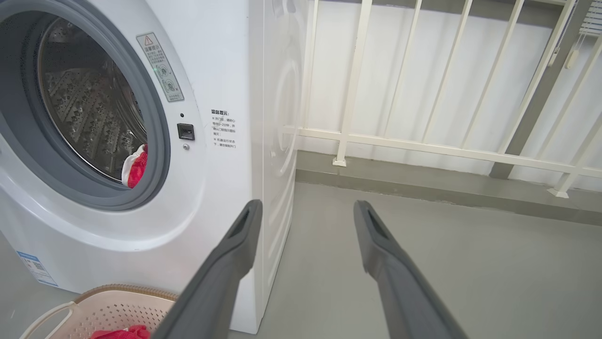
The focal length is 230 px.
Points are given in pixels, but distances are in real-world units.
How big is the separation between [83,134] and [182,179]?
43.5 centimetres

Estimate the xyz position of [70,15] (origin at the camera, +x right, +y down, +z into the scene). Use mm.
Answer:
(-278, -189, 259)

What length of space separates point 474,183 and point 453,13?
0.818 m

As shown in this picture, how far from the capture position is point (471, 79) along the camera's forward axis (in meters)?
1.012

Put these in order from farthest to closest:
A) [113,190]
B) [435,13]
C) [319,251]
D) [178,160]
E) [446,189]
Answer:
[446,189]
[435,13]
[319,251]
[113,190]
[178,160]

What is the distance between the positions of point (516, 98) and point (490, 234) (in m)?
0.685

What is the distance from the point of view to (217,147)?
29.0cm

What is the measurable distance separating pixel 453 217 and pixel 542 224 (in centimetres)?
40.8

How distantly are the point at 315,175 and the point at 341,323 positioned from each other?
2.252ft

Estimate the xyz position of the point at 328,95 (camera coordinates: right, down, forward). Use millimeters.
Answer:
(141, -354, 1087)

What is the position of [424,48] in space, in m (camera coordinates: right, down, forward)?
(0.549, -0.527, 0.973)

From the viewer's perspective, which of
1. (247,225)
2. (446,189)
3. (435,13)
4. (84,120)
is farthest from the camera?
(446,189)

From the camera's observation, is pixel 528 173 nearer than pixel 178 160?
No

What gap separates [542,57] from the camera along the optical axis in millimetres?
910

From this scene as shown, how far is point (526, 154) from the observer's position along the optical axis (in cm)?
115.0

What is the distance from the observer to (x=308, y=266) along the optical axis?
69.3cm

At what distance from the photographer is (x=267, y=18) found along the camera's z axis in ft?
0.875

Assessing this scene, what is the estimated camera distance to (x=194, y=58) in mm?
248

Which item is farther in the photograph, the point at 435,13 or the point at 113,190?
the point at 435,13

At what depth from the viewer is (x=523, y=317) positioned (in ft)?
1.886

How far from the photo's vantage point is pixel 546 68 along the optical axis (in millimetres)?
949

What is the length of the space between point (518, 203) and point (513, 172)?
0.243 m

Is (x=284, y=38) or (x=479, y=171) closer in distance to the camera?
(x=284, y=38)
